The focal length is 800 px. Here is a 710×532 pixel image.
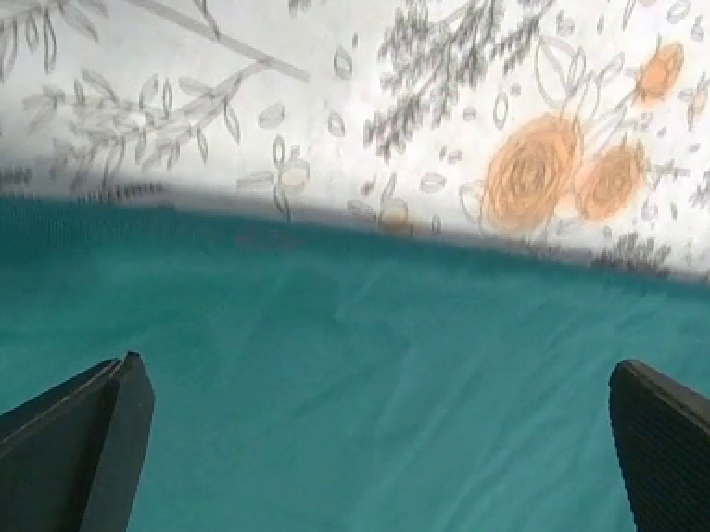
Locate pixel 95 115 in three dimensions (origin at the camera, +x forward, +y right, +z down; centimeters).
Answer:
(16.0, -5.1, -3.0)

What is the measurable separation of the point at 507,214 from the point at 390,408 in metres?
0.07

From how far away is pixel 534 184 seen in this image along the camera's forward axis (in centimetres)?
24.6

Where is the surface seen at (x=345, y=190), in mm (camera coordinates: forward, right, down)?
(205, -2, -19)

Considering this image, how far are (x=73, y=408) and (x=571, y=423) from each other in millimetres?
269

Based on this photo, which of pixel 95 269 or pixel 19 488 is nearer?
pixel 19 488

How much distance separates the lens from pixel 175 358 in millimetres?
203

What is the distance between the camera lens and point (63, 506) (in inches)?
4.39

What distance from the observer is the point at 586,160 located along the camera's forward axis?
0.833ft

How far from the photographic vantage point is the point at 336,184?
7.98 inches

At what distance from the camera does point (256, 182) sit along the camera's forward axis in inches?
7.46

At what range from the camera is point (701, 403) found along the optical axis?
113 mm

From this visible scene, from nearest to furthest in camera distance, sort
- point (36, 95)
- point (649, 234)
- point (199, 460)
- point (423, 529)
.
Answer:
point (36, 95) < point (199, 460) < point (649, 234) < point (423, 529)

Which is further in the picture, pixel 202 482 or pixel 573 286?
pixel 573 286

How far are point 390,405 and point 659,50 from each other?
0.464 feet

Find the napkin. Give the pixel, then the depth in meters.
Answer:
[336, 445], 0.259 meters

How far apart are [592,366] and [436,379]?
0.297ft

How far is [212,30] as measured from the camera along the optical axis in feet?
0.54
